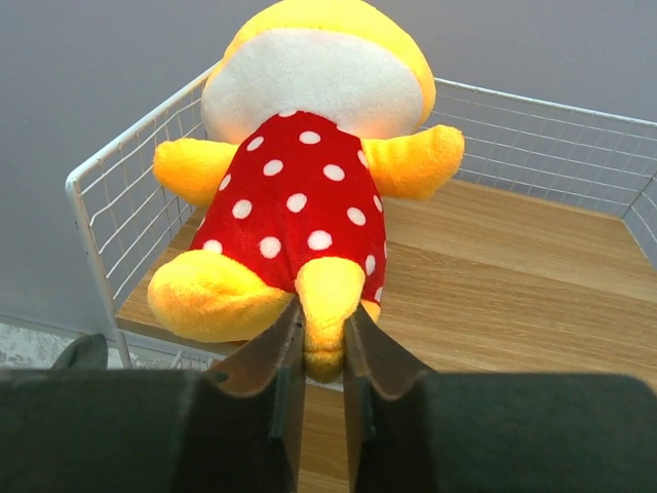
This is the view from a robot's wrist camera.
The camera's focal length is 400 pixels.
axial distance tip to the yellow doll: 8.0 centimeters.
